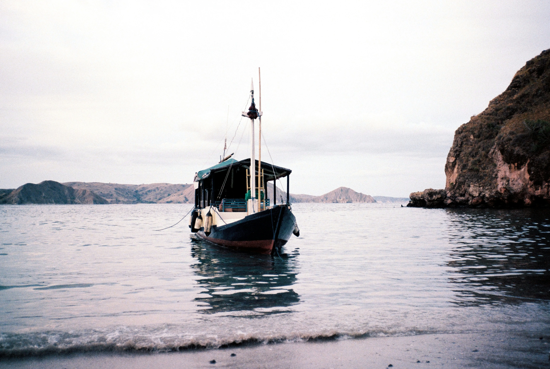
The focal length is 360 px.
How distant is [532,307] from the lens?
7168 mm

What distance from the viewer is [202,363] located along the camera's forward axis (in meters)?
4.73

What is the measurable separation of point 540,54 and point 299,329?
9904 centimetres

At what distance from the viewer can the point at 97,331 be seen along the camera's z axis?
20.1 ft

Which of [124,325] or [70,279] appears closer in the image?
[124,325]

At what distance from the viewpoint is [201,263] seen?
14.6 metres

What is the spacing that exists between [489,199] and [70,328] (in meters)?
77.7

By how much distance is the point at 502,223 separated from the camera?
106 ft

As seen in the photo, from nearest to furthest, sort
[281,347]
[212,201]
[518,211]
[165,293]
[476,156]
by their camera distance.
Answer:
[281,347]
[165,293]
[212,201]
[518,211]
[476,156]

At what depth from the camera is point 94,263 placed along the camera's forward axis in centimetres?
1493

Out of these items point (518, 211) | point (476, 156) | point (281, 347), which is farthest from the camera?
point (476, 156)

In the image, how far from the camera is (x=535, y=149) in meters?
62.4

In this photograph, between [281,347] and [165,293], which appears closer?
[281,347]

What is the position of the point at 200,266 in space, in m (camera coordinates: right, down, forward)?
(-2.91, 3.20, 14.05)

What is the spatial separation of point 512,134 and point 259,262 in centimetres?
7094

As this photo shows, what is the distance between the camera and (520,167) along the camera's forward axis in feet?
210

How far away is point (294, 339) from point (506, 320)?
389 cm

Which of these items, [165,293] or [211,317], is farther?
[165,293]

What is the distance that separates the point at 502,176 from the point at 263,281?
71828mm

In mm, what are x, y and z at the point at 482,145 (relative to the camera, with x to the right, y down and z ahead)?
(45229, -8580, 78062)

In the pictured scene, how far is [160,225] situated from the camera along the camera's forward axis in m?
46.2

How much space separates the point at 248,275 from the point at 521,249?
12765 mm

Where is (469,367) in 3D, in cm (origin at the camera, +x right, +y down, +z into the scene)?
(244, 229, 448)
